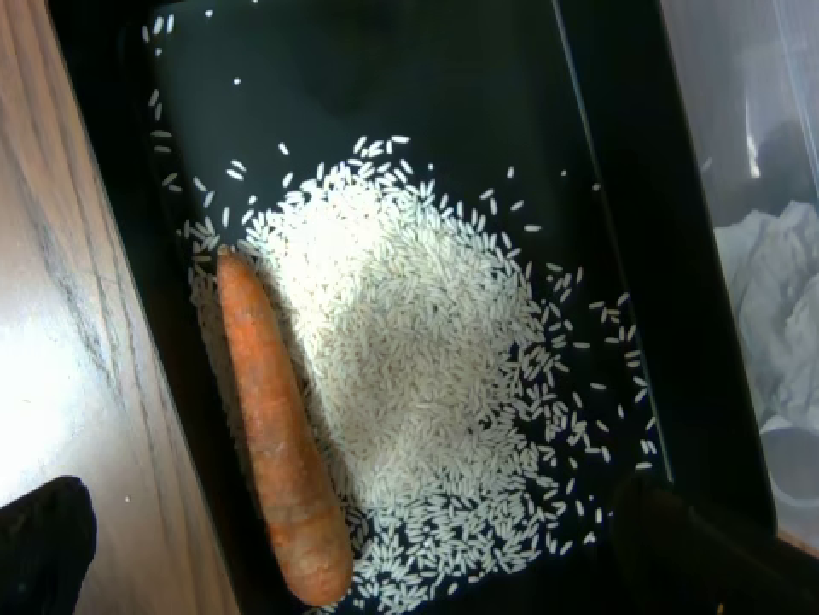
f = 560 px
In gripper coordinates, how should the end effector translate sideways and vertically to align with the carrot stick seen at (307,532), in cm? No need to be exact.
Left by 1 cm, then down by 8 cm.
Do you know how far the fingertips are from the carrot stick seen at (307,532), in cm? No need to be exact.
10 cm.
